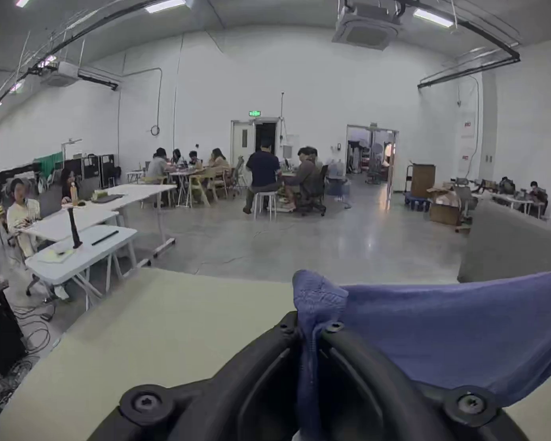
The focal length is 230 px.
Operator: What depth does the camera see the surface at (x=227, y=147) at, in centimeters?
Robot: 659.3
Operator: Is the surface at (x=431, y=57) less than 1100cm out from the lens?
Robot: yes
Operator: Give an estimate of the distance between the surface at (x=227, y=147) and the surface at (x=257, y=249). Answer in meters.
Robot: 4.821
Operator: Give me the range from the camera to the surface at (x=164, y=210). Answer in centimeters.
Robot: 442.7
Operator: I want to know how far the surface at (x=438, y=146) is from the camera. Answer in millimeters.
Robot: 6041
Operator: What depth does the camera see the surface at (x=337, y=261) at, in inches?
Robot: 96.2
